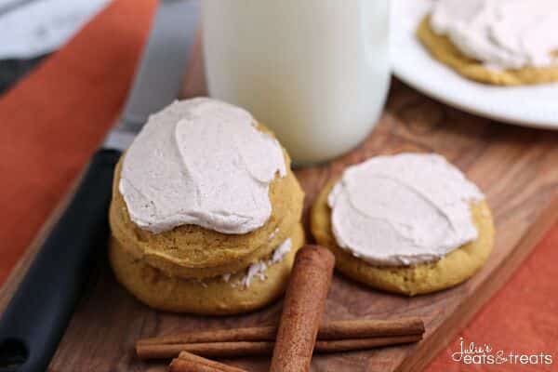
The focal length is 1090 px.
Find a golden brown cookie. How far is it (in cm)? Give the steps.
Pixel: (204, 288)
Endpoints: (116, 277), (285, 285)
Apparent size = sqrt((285 - 116)**2 + (285 - 277)**2) = 169 px
Real size ~ 5.3 cm
Depth = focal length * real size / apparent size = 1090 * 5.3 / 169 = 34.2 cm
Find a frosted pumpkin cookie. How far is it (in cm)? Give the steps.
Pixel: (204, 192)
Endpoints: (111, 208), (293, 175)
Apparent size = sqrt((293 - 111)**2 + (208 - 175)**2) = 185 px
Real size ~ 5.6 cm
Depth = focal length * real size / apparent size = 1090 * 5.6 / 185 = 33.0 cm
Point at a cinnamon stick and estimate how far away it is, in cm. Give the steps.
Pixel: (264, 348)
Endpoints: (139, 351), (420, 337)
Apparent size = sqrt((420 - 139)**2 + (351 - 337)**2) = 281 px
Real size ~ 8.6 cm
Depth = focal length * real size / apparent size = 1090 * 8.6 / 281 = 33.4 cm
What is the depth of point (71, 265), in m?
0.34
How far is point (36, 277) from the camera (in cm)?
33.8
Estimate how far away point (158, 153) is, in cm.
33.3
